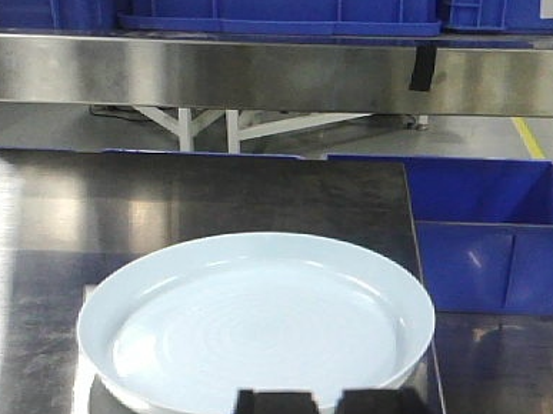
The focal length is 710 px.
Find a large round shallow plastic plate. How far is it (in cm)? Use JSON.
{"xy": [213, 317], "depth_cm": 39.9}
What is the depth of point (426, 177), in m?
1.321
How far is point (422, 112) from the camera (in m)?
0.624
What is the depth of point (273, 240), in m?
0.455
